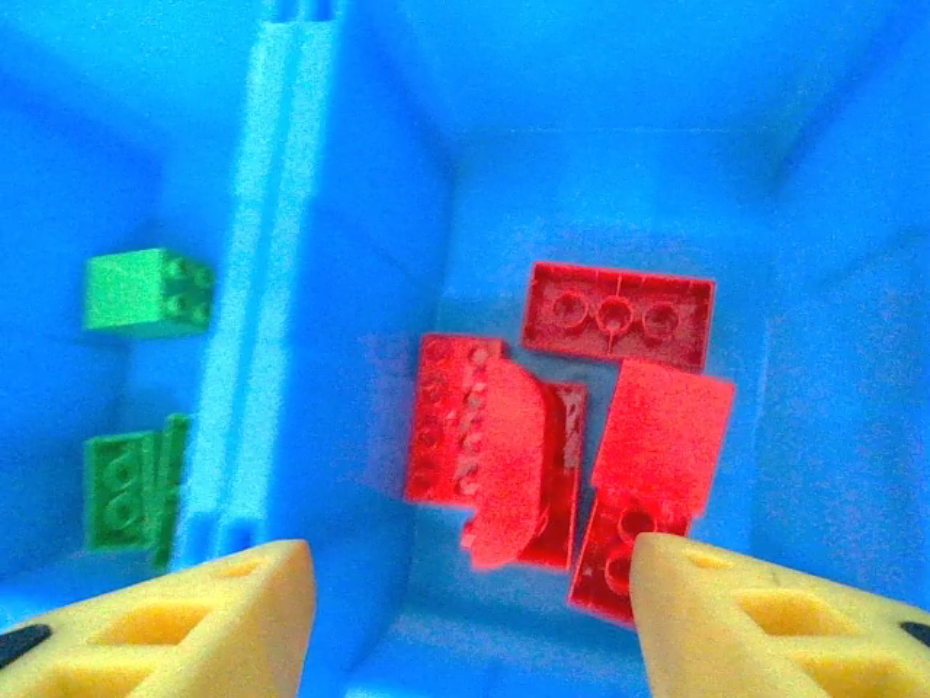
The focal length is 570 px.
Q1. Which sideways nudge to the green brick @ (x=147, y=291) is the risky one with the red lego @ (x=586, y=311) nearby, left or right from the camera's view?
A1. right

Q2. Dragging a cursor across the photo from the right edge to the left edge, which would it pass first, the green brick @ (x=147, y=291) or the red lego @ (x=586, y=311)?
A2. the red lego

